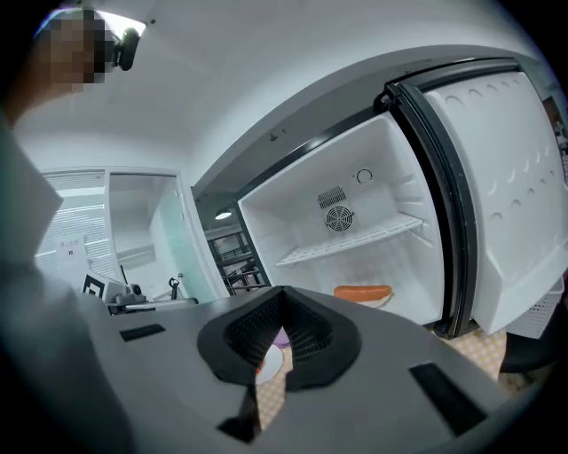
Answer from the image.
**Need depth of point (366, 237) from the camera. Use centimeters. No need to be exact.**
~24cm.

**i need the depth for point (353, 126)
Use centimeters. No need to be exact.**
~16cm.

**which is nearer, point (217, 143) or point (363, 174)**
Point (363, 174).

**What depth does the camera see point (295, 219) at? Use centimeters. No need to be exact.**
~46cm.

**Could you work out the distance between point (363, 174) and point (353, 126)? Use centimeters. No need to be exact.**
~20cm.

